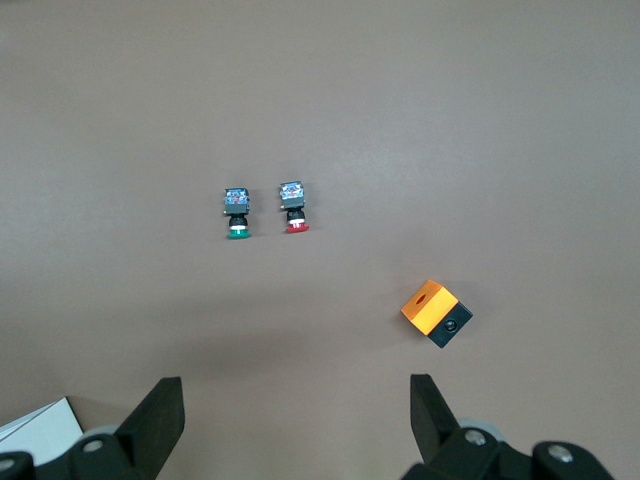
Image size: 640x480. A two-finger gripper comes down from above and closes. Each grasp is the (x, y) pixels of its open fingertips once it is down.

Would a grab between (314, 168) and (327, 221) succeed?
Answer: No

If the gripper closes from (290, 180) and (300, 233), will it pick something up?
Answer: Yes

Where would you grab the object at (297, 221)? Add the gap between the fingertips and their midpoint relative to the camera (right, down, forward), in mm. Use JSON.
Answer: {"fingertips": [[279, 209], [312, 204]], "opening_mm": 54, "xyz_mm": [-44, -56, 634]}

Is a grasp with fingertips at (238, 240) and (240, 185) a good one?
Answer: Yes

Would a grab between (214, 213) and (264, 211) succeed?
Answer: Yes

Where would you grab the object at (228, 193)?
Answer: [[222, 213], [256, 213]]

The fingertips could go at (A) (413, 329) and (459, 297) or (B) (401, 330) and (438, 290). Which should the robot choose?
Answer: A

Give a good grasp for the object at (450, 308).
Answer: [[410, 325], [462, 299]]

